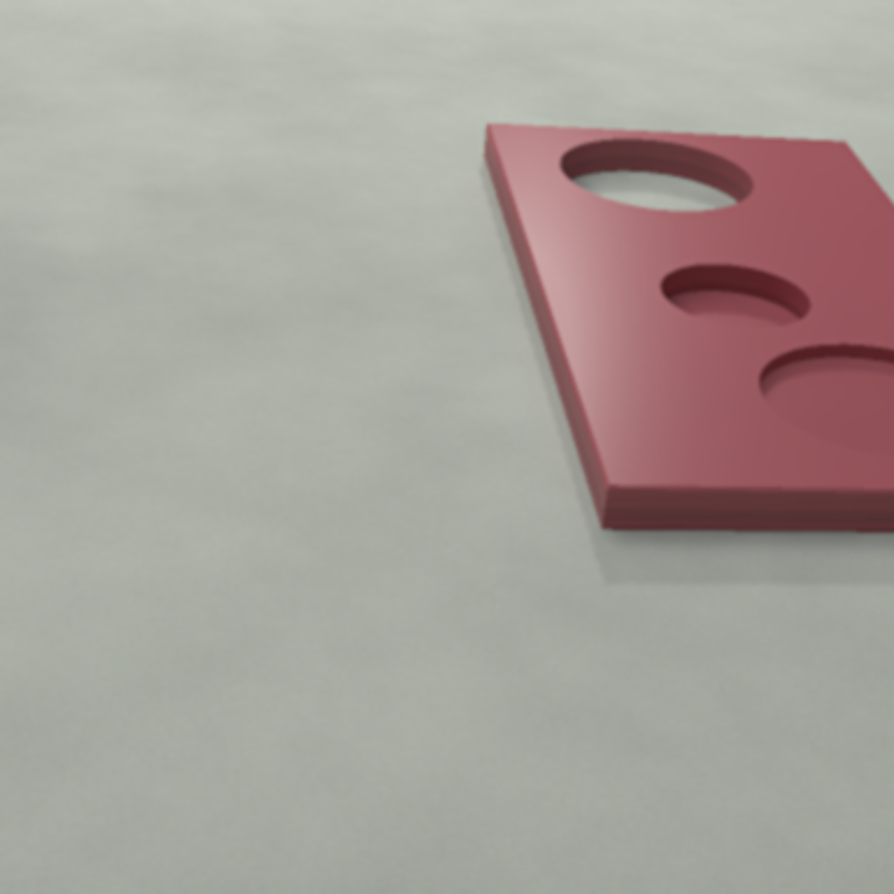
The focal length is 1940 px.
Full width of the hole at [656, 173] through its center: 0.047 m
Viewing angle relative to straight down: 61°
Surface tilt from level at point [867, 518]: 90°
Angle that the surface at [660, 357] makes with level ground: 0°
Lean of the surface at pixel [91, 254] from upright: 90°
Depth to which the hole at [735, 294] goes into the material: 0.007 m
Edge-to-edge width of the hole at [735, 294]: 0.032 m
